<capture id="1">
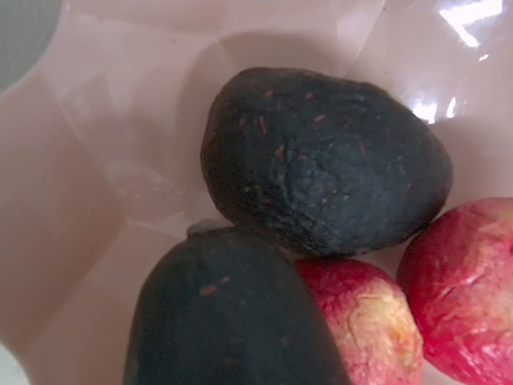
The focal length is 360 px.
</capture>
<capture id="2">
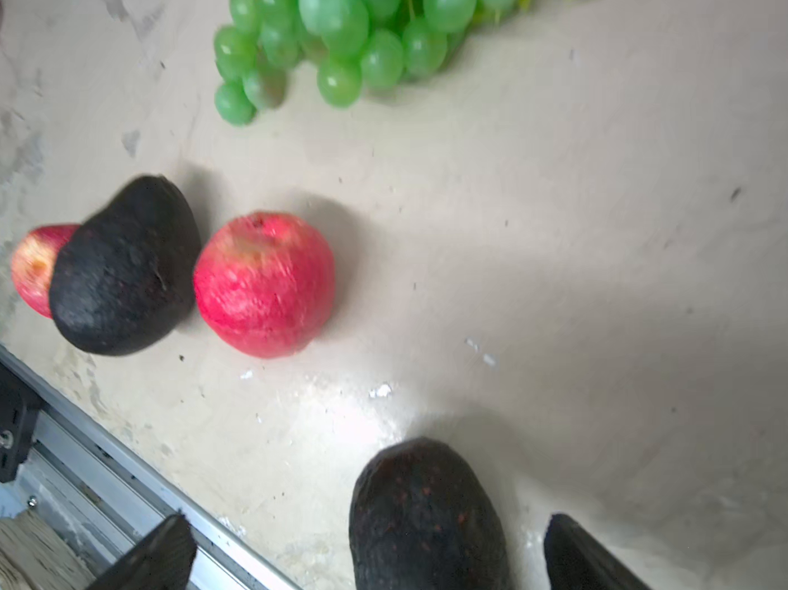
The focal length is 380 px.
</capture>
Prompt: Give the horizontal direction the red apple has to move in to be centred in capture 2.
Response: right

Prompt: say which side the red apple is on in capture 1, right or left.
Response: right

